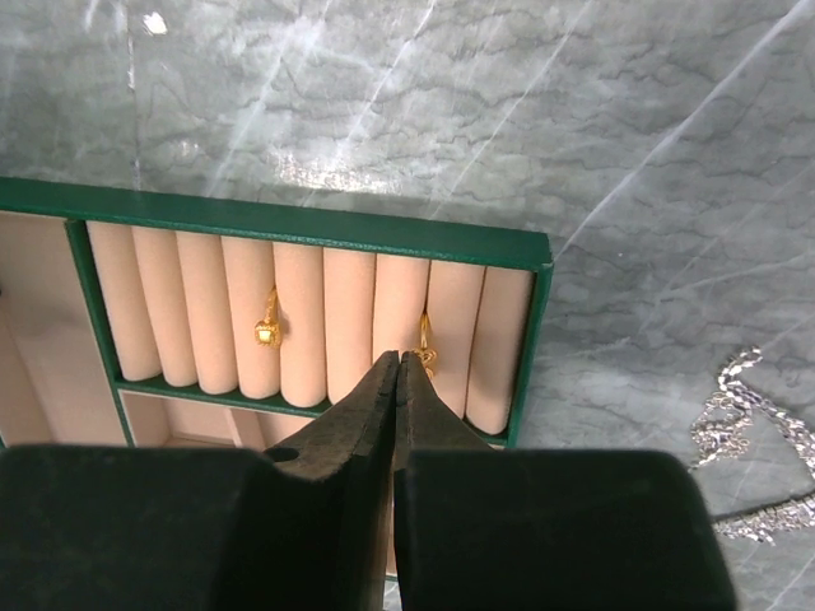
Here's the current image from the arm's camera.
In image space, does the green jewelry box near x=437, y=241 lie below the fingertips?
No.
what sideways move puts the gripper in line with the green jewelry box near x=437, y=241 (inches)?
0.4 in to the right, more or less.
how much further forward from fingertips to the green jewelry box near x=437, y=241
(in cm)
Roughly 2.7 cm ahead of the tips.
